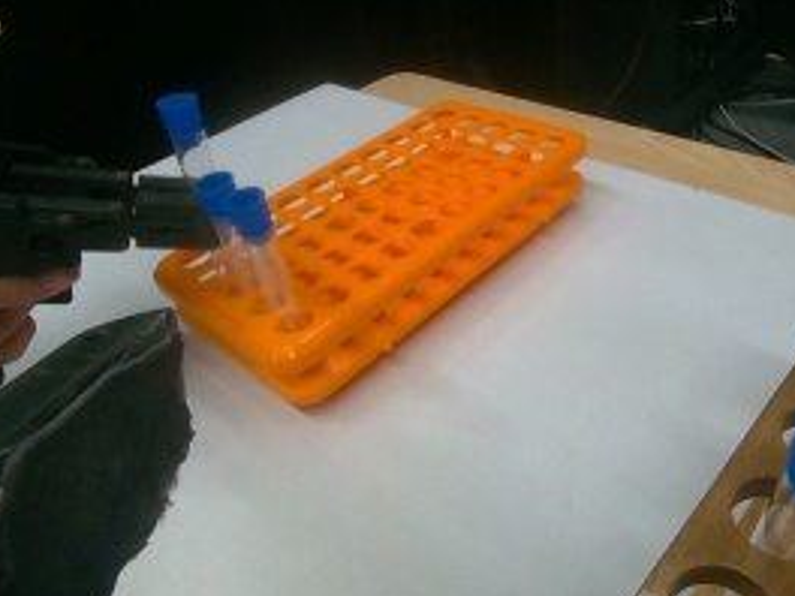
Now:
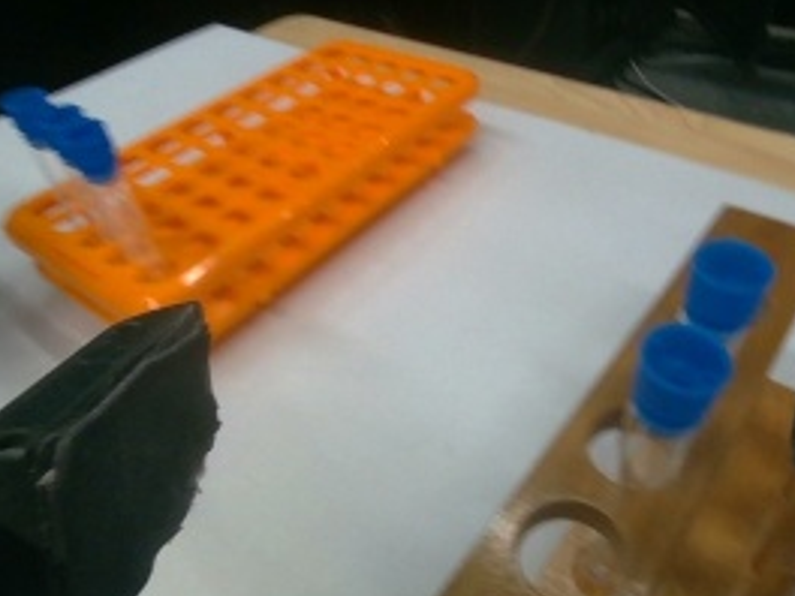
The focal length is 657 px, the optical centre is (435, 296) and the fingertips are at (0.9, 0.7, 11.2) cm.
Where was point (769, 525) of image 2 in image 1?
out of view
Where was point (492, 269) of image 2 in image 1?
[603, 325]
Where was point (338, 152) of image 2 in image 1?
[454, 209]
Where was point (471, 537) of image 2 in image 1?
[603, 594]
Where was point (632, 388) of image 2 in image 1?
[786, 460]
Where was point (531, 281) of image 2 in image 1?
[643, 338]
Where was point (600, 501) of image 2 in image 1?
[748, 568]
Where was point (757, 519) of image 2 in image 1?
out of view
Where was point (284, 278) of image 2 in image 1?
[403, 329]
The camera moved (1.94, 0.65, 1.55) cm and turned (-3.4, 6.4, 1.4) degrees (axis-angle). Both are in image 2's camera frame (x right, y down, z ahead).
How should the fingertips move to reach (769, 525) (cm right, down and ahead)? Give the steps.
Same point in image 1: out of view, so can't triangulate
Depth by eye ≈ 20.6 cm
Right of the camera = (x - centre x) * depth / focal length = (769 - 435) * 20.6 / 657 = 10.5 cm
Down from the camera = (y - centre y) * depth / focal length = (525 - 296) * 20.6 / 657 = 7.2 cm
Offset = (right, down, depth) - fingertips = (10.5, 7.2, 20.6) - (0.9, 0.7, 11.2) = (9.6, 6.5, 9.4) cm
Between the fingers? no
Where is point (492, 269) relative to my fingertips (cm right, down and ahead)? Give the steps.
Same point in image 1: (603, 325)
Lens distortion: small
Without the rotation = (603, 325) rotated by (3.4, -6.4, -1.4) degrees = (527, 283)
Disparity in x = 527 - 492 = 35 px
Pixels from centre = 527 - 435 = 92 px
Depth = (focal length * move right - pixels from centre * move ahead) / disparity = (657 * 1.94 - 92 * 1.55) / 35 = (1274.58 - 142.6) / 35 = 1131.98 / 35 = 32.3 cm
Right of the camera = (x - centre x) * depth / focal length = (492 - 435) * 32.3 / 657 = 2.8 cm
Down from the camera = (y - centre y) * depth / focal length = (269 - 296) * 32.3 / 657 = -1.3 cm
Offset = (right, down, depth) - fingertips = (2.8, -1.3, 32.3) - (0.9, 0.7, 11.2) = (1.9, -2.0, 21.1) cm
Between the fingers? no
